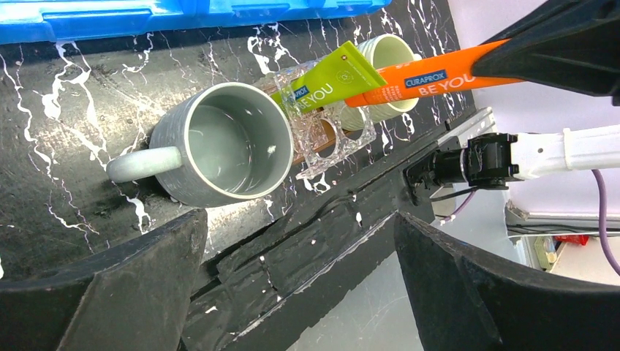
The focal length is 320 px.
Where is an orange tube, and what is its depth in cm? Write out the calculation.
Pixel: (433, 76)
Edge pixels: (428, 58), (434, 94)
Span in the image = √((434 - 428)² + (94 - 58)²) = 36 px
Physical span ≈ 2.8 cm
Depth = focal length · physical span / span in the image = 320 · 2.8 / 36 = 24.9 cm
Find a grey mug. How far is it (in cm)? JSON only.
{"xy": [218, 155], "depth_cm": 31.2}
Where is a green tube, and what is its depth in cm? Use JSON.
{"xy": [343, 76], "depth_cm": 24.7}
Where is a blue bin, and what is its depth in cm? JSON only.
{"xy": [53, 20], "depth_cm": 22.2}
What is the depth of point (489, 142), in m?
0.484
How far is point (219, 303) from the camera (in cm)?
33.8
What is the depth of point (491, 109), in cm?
76.0
